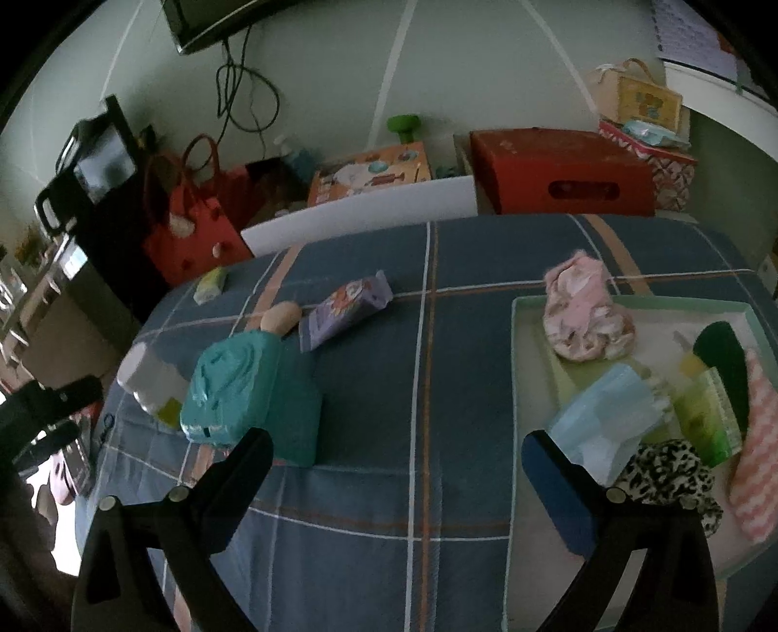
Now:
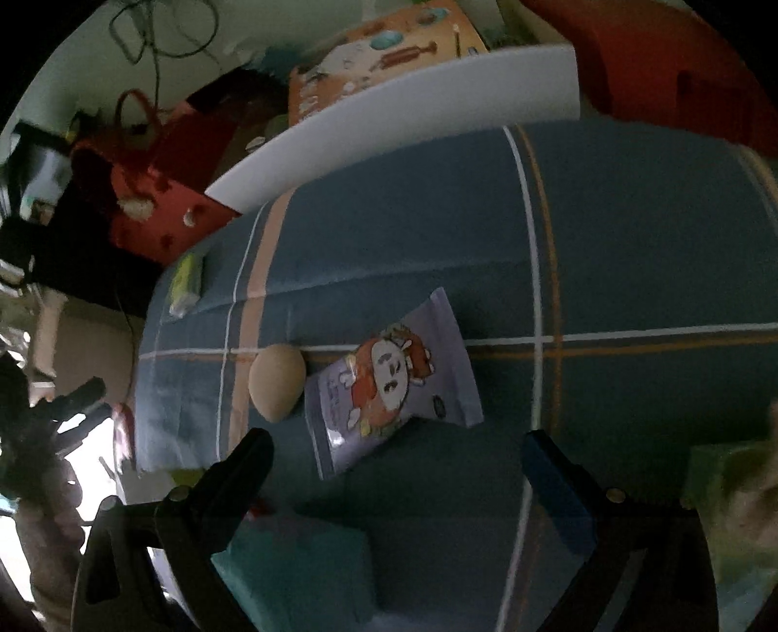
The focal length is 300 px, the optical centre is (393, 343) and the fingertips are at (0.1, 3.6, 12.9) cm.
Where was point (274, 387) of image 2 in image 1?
[279, 318]
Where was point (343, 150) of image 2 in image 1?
[338, 227]
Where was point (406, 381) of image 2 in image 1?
[361, 289]
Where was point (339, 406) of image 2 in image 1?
[322, 315]
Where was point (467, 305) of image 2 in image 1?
[391, 283]
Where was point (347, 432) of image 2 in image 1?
[325, 321]
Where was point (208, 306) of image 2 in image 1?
[229, 295]
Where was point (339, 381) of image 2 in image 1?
[325, 305]
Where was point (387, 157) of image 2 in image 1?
[362, 232]
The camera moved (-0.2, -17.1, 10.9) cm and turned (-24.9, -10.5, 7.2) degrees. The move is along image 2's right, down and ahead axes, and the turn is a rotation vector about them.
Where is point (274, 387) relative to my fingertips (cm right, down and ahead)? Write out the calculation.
Same point in image 1: (279, 318)
Lens distortion: small
With the camera's turn undone = (279, 318) rotated by (24.9, 10.5, -7.2) degrees = (318, 191)
Shift in y = 191 - 387 = -196 px
Pixels from centre = 191 - 343 = -152 px
Depth = (focal length * move down - pixels from centre * move ahead) / shift = (300 * (-17.1) - (-152) * 10.9) / (-196) = (-5130 - (-1656.8)) / (-196) = -3473.2 / (-196) = 17.7 cm
Right of the camera ~ -7.5 cm
Down from the camera ~ 2.8 cm
From the fingertips = (right, down, depth) - fingertips = (-7.5, 2.8, 17.7) - (0.1, 3.6, 12.9) = (-7.6, -0.8, 4.8) cm
If I closed now, would that point be between the fingertips? no
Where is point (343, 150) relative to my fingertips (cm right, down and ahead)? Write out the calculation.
Same point in image 1: (338, 227)
Lens distortion: too large to triangulate
Estimated depth ~ 22.8 cm
Right of the camera ~ -4.6 cm
Down from the camera ~ -17.5 cm
From the fingertips = (right, down, depth) - fingertips = (-4.6, -17.5, 22.8) - (0.1, 3.6, 12.9) = (-4.7, -21.1, 9.9) cm
If I closed now, would that point be between the fingertips? no
